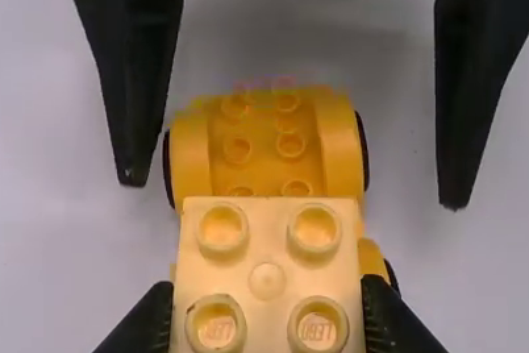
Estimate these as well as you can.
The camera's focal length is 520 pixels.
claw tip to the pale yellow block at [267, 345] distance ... 0.6 inches
